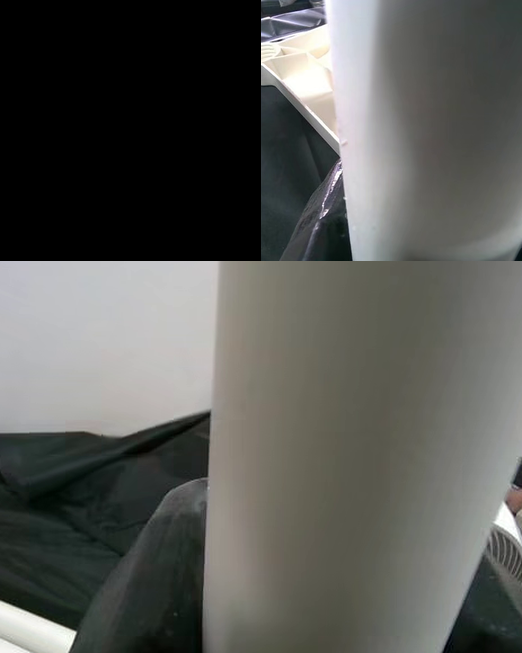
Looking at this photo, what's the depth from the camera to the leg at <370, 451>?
Roughly 5.1 cm

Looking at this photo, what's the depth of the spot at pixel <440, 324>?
Roughly 4.6 cm

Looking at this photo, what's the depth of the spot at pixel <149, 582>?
Roughly 6.0 cm

